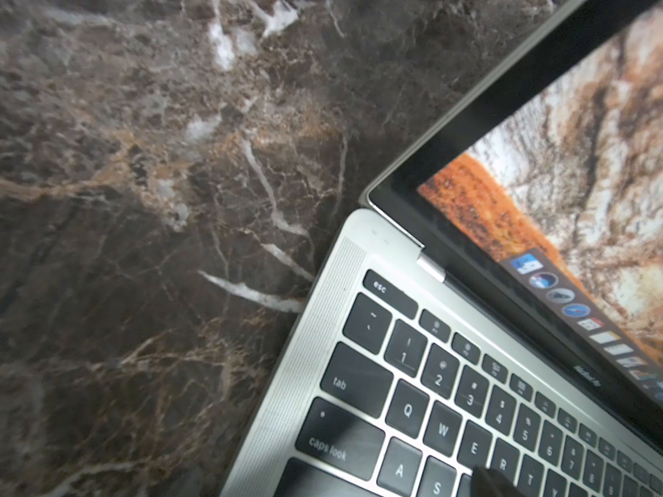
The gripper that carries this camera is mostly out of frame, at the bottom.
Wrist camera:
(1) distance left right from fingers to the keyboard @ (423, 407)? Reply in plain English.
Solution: For the keyboard: 0.033 m to the right.
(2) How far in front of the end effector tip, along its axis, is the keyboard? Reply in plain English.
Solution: The keyboard: 0.033 m.
